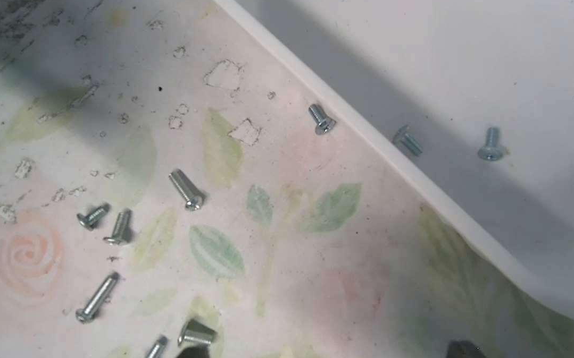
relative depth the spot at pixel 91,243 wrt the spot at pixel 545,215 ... 3.5 centimeters
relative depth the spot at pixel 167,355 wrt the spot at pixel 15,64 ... -3.5 centimeters
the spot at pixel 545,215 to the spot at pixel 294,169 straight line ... 13.3 centimeters
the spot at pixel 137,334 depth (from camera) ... 20.2 centimeters
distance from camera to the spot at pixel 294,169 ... 20.1 centimeters
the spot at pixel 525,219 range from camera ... 17.9 centimeters
